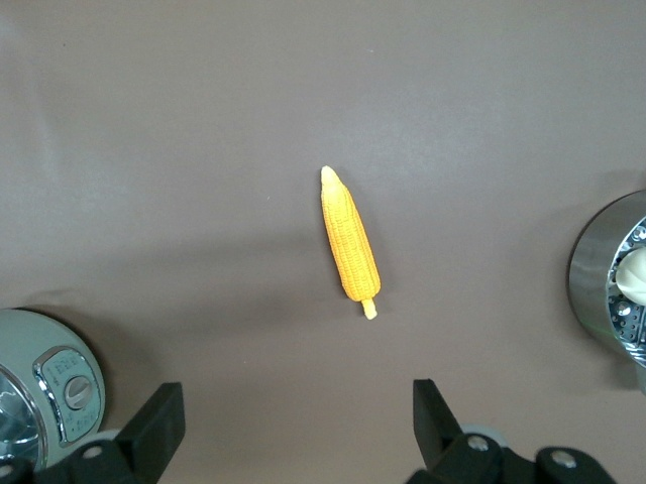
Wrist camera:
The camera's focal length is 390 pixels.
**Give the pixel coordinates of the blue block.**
The camera can't see the blue block from here.

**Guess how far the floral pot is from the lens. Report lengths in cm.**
No floral pot in view, so I can't say.

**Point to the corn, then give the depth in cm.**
(349,243), 50.1 centimetres

